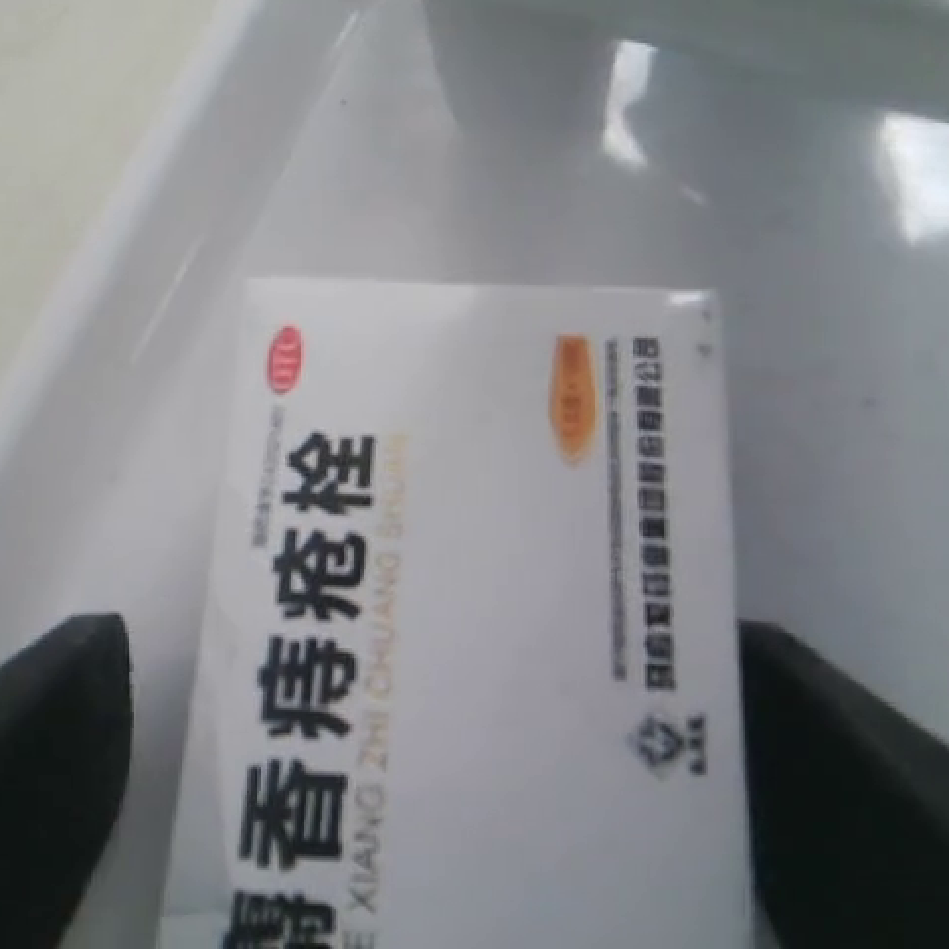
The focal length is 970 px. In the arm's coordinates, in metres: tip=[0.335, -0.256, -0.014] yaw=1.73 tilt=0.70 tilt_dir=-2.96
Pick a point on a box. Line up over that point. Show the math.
Box: pixel (469, 651)
Spot straight below the gripper: (438, 690)
Gap right in the picture: about 0.003 m
Gap up in the picture: about 0.001 m
Picture right, in the arm's axes = (cos(yaw), sin(yaw)) = (cos(1.73), sin(1.73)) = (-0.159, 0.987)
Picture up, in the arm's axes = (-sin(yaw), cos(yaw)) = (-0.987, -0.159)
Move = gap right * picture right + gap up * picture up = 0.003 * (-0.159, 0.987) + 0.001 * (-0.987, -0.159) = (-0.001, 0.003) m
New position = tip + move = (0.335, -0.256) + (-0.001, 0.003) = (0.334, -0.253) m
Length of the move = sqrt((-0.001)^2 + 0.003^2) = 0.003 m
Lined up before the move (within 0.02 m)? 0.003 < 0.02, so yes
